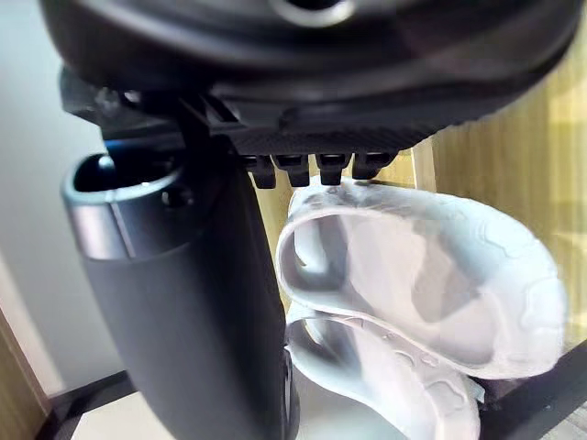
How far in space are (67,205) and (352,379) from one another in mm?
241

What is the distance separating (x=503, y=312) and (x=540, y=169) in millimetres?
206

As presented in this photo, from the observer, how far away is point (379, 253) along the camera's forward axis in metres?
0.138

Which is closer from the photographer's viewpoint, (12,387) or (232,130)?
(232,130)

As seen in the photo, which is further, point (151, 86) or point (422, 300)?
point (422, 300)

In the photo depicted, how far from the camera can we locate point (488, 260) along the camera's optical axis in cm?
10.7

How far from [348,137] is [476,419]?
15.8 cm

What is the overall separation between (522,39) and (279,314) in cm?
7.2

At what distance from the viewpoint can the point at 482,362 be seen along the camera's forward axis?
111mm

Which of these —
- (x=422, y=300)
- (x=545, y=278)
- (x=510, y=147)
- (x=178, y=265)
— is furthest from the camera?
(x=510, y=147)

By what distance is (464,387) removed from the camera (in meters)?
0.136

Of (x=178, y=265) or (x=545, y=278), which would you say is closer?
(x=178, y=265)

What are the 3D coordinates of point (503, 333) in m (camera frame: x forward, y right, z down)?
(0.107, 0.079, 0.042)

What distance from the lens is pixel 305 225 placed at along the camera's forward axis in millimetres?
167

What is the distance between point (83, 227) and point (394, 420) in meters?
0.225

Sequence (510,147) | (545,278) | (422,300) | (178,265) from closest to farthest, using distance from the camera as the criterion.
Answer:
(178,265) → (545,278) → (422,300) → (510,147)

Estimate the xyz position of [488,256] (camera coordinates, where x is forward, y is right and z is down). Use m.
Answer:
(0.107, 0.073, 0.012)

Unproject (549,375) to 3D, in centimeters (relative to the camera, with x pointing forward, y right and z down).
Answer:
(20.8, 19.1, 11.5)

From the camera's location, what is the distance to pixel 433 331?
0.418 feet

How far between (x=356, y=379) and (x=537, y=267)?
0.172 meters

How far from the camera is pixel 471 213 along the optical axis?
10.8cm

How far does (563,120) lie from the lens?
8.55 inches

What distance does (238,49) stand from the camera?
0.145 feet
